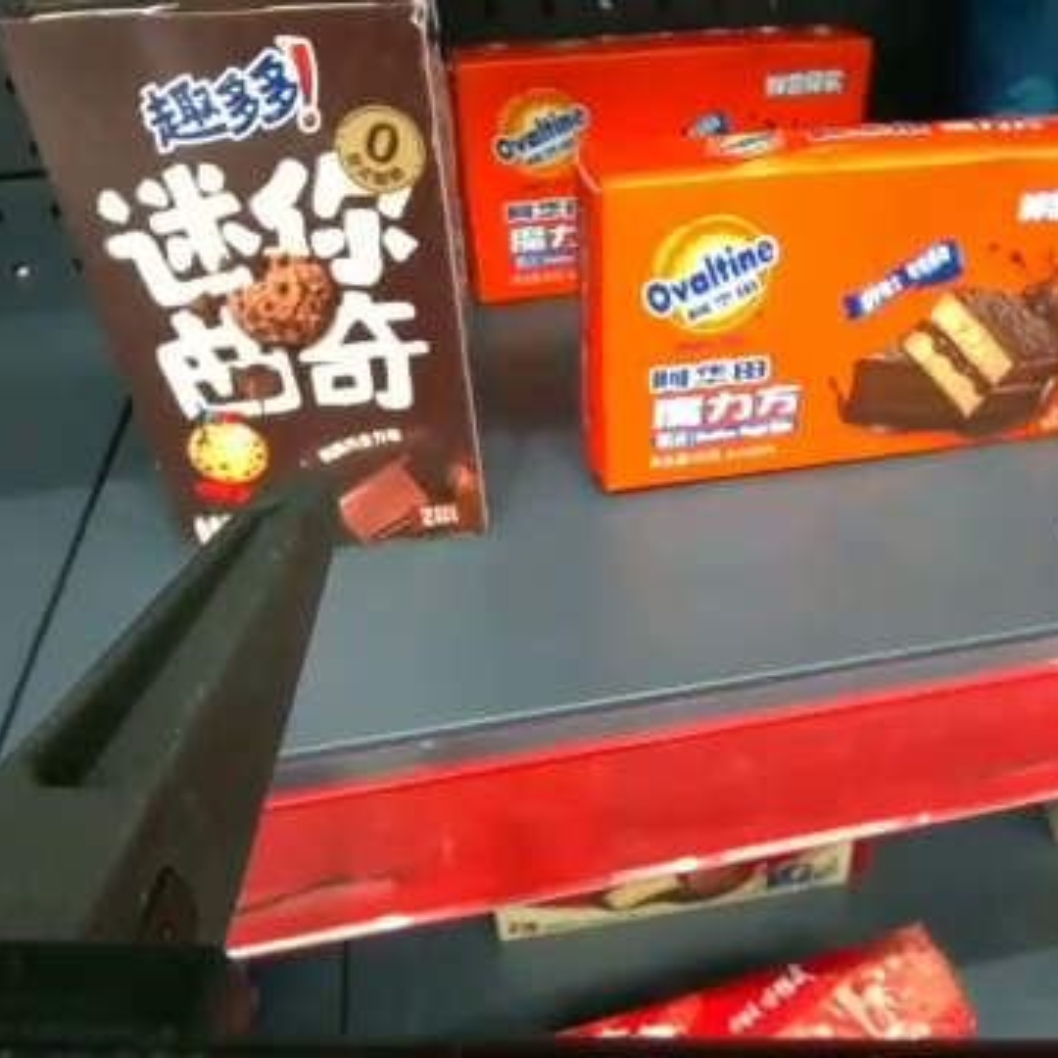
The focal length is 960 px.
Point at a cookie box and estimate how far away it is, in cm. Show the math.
Position in the image: (283, 280)
Opposite edges: (93, 285), (453, 252)
Size in pixels = sqrt((453 - 93)**2 + (285 - 252)**2) = 362 px
Real size ~ 8.7 cm
Depth = focal length * real size / size in pixels = 960 * 8.7 / 362 = 23.1 cm
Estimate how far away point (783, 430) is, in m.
0.31
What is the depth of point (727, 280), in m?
0.27
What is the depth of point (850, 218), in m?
0.27
